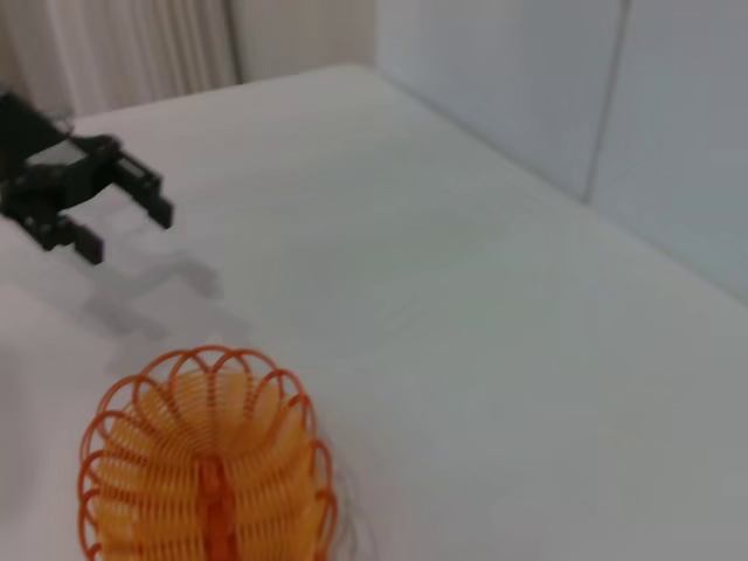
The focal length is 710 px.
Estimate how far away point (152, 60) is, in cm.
178.4
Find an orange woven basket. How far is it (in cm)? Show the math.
Position in the image: (208, 468)
Endpoints: (81, 453), (329, 453)
Apparent size = 329 - 81 = 248 px
Real size ≈ 14.6 cm
Depth = focal length × real size / apparent size = 710 × 14.6 / 248 = 41.8 cm
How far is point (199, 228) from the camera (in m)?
0.63
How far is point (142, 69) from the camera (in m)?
1.78
